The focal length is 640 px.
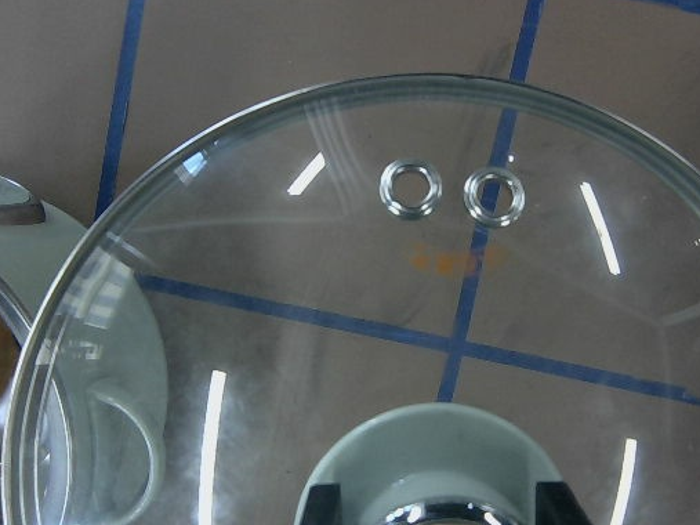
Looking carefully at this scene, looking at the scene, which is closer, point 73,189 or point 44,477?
point 44,477

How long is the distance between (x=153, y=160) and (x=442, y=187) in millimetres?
257

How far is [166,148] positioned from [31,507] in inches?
10.70

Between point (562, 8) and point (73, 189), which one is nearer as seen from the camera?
point (562, 8)

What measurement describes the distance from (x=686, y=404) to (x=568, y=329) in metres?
0.080

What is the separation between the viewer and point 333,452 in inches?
6.00

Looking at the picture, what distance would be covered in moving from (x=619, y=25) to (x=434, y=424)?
328 millimetres

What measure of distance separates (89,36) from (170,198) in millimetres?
286

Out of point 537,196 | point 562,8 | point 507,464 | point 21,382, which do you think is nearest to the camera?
point 507,464

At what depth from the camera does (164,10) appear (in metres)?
0.410

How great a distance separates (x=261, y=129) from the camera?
0.597 ft

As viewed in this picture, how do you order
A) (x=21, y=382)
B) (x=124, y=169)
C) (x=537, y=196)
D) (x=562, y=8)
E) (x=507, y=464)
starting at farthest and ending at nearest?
(x=124, y=169) > (x=562, y=8) > (x=537, y=196) > (x=21, y=382) > (x=507, y=464)

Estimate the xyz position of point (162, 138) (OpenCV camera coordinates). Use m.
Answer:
(-0.119, -0.079, 0.418)

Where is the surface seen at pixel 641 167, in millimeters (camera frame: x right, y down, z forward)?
(84, -27, 179)

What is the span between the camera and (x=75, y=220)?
39.6cm

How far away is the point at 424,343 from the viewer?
42.1 centimetres

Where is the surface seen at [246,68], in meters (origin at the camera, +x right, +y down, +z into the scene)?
(-0.064, -0.121, 0.408)

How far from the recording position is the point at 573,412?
1.325 feet

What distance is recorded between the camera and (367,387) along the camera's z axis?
406mm

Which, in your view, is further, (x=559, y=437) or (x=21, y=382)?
(x=559, y=437)

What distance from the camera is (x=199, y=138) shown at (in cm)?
17.8

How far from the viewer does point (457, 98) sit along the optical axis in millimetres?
182

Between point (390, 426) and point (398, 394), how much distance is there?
0.272m
